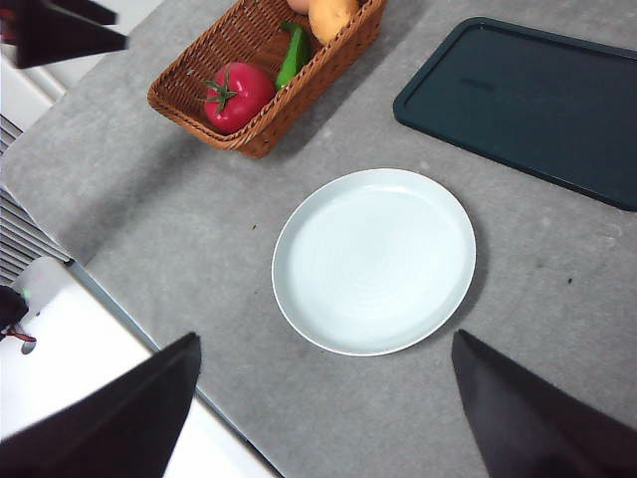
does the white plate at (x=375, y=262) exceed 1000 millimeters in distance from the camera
no

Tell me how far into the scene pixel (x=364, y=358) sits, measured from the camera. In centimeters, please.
37.4 centimeters

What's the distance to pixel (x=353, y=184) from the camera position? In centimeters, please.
44.8 centimeters

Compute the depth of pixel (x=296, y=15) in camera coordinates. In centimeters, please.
61.2 centimeters

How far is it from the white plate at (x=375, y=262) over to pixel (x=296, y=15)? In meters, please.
0.393 meters

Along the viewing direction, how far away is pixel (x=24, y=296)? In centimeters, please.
53.0 centimeters

